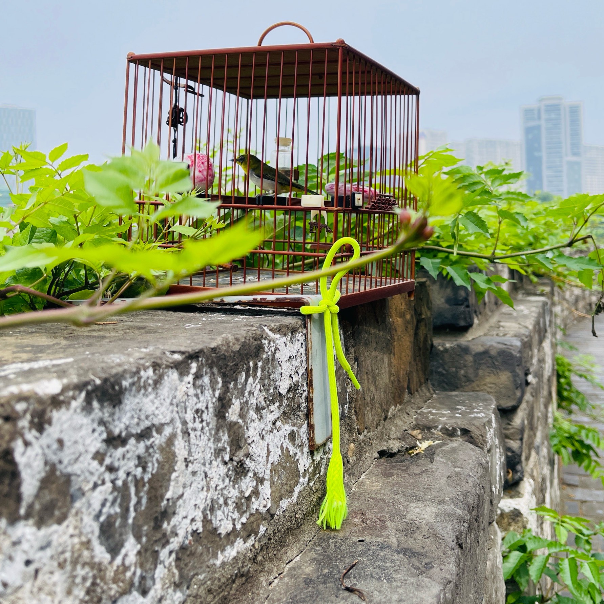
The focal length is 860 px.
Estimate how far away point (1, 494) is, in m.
0.570
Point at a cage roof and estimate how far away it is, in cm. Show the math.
Position in the image: (280, 70)
Edges: (128, 59), (416, 87)
Size in the image = √((416 - 128)² + (87 - 59)²) = 289 px
Physical size ≈ 35.9 cm
Depth = focal length · physical size / size in the image = 860 · 35.9 / 289 = 106.8 cm
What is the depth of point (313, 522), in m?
0.860
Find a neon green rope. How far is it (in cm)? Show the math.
Position in the image: (334, 346)
Edges: (334, 244), (334, 529)
Size in the image = 529 - 244 = 285 px
Physical size ≈ 28.7 cm
Depth = focal length · physical size / size in the image = 860 · 28.7 / 285 = 86.6 cm
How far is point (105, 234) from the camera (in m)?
0.853
